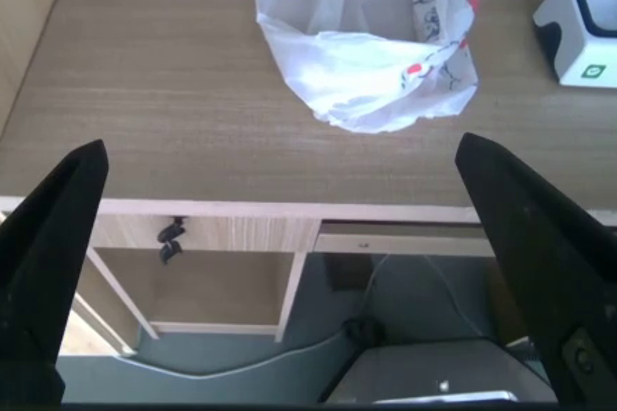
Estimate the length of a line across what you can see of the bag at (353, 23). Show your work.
Actual size: about 21.6 cm
Edge pixels: (259, 23), (471, 23)
Size in pixels = 471 - 259 = 212 px
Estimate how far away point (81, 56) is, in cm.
51.4
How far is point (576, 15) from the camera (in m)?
0.469
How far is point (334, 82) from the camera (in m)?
0.420
